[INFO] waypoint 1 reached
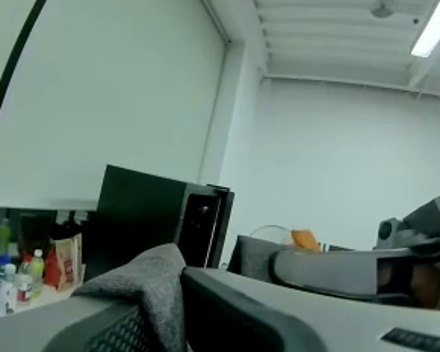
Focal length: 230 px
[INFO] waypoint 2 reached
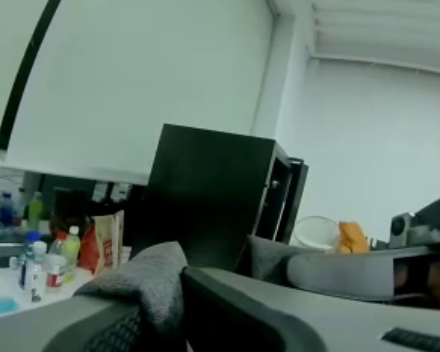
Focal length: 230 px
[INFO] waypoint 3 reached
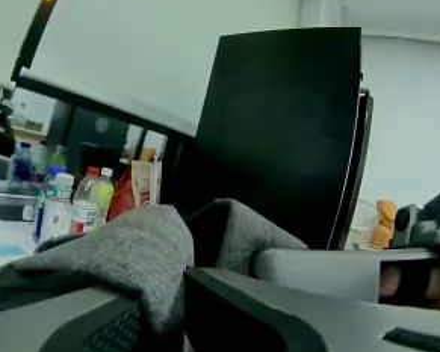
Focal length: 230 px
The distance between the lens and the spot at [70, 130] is 0.95m.
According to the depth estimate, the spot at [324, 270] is 0.13m from the camera.
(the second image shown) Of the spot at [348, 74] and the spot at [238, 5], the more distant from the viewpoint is the spot at [348, 74].
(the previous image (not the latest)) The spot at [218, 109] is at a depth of 1.41m.
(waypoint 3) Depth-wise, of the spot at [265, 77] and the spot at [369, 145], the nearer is the spot at [265, 77].
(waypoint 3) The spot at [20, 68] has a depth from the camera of 0.35m.
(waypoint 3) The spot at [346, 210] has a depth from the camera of 0.70m.
